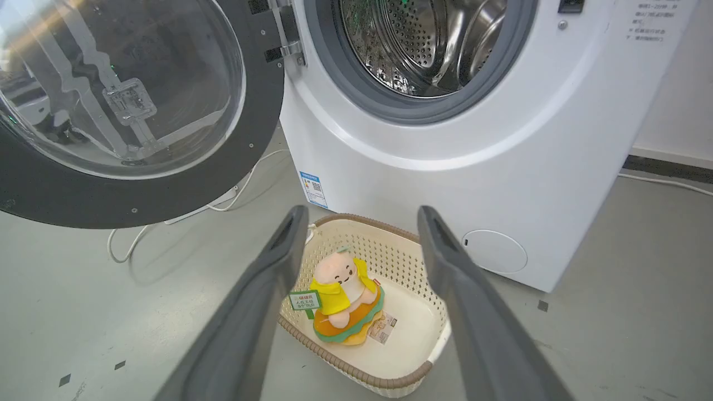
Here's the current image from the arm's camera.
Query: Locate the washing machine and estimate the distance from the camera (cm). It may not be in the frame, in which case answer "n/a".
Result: 445,166, 46 centimeters
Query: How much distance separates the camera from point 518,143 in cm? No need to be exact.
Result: About 36 centimeters
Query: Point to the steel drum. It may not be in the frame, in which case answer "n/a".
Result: 424,39
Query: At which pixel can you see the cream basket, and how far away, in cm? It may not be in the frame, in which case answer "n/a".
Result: 390,250, 54 centimeters
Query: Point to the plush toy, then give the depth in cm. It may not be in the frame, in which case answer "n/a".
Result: 340,301, 45 centimeters
